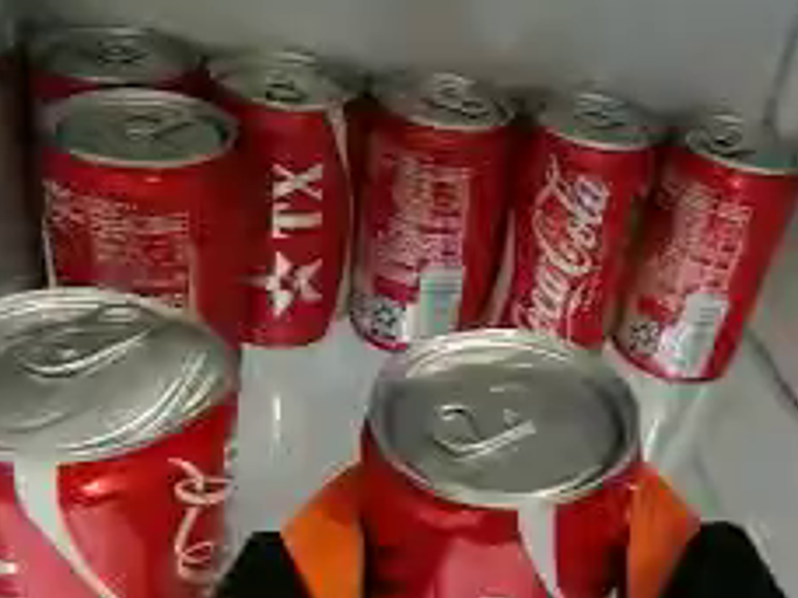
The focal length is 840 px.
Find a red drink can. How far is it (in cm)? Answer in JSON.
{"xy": [474, 498], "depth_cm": 13.3}
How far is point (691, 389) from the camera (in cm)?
39.1
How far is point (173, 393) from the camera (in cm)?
15.5
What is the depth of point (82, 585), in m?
0.154
